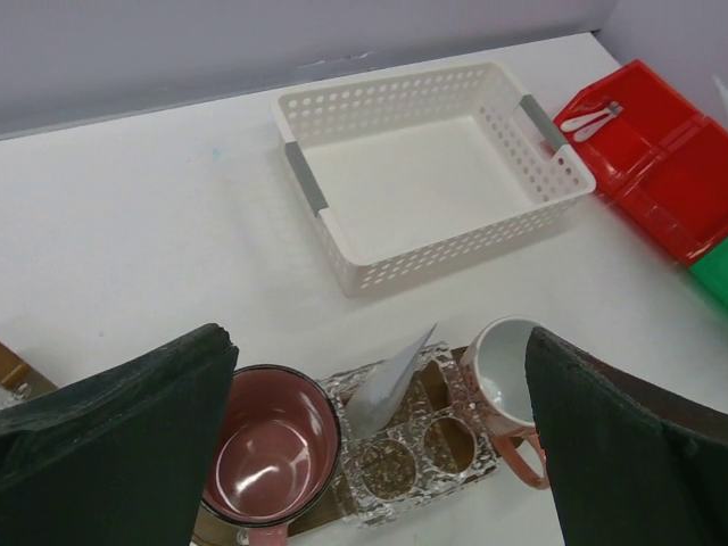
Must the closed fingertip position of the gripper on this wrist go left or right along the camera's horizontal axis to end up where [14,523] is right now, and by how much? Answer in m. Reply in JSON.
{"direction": "left", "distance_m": 0.051}

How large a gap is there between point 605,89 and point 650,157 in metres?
0.12

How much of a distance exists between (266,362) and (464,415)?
189mm

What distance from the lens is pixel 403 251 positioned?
1.398 feet

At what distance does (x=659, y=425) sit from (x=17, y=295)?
498 millimetres

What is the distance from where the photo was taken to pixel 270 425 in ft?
1.21

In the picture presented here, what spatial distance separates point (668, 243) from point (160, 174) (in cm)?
57.7

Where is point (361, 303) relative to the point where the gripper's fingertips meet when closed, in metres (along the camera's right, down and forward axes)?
(-0.006, 0.012, 0.338)

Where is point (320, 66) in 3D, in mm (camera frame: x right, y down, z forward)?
(-56, -268, 645)

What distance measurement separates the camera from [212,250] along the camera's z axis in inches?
19.17

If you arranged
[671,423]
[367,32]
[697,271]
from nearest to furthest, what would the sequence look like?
[671,423]
[697,271]
[367,32]

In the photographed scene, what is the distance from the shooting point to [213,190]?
20.56 inches

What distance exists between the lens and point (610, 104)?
2.260ft

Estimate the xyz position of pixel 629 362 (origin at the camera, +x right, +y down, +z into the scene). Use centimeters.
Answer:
(28.3, 9.5, 50.7)

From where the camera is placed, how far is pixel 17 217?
1.539 ft

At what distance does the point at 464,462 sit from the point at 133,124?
47.9 cm

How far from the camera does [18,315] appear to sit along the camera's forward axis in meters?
0.43

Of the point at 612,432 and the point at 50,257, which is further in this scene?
the point at 50,257

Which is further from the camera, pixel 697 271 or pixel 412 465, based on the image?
pixel 697 271

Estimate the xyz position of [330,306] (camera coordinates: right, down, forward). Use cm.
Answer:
(-3.2, 3.3, 48.0)

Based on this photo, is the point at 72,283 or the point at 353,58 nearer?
the point at 72,283

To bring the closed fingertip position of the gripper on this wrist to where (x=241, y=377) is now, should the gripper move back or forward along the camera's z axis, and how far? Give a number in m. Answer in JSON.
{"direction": "forward", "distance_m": 0.145}

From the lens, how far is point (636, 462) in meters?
0.08

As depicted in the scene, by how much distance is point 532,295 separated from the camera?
52.6cm

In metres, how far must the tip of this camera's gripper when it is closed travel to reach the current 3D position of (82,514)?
0.09

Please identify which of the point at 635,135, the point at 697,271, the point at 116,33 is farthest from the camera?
the point at 635,135

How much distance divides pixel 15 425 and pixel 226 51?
0.57 meters
